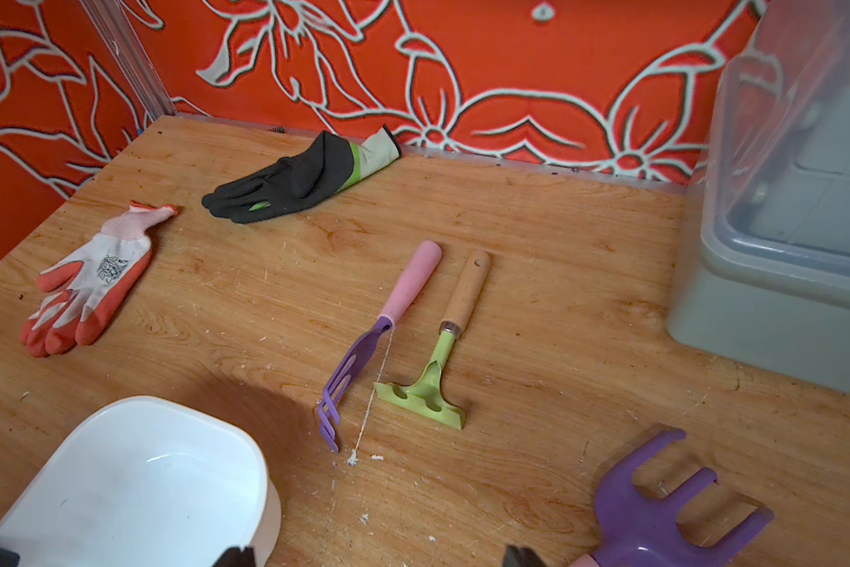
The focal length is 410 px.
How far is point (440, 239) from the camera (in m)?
0.447
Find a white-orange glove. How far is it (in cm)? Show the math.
Pixel: (90, 284)
Endpoints: (36, 356), (139, 202)
Span in pixels = sqrt((139 - 36)^2 + (356 - 202)^2) = 185 px
True span ≈ 21.2 cm
Distance = focal length * true span / span in pixels = 410 * 21.2 / 185 = 47.0 cm
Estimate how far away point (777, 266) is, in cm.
23.9
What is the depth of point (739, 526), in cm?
24.7
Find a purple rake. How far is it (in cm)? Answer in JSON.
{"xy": [659, 528], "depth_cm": 25.7}
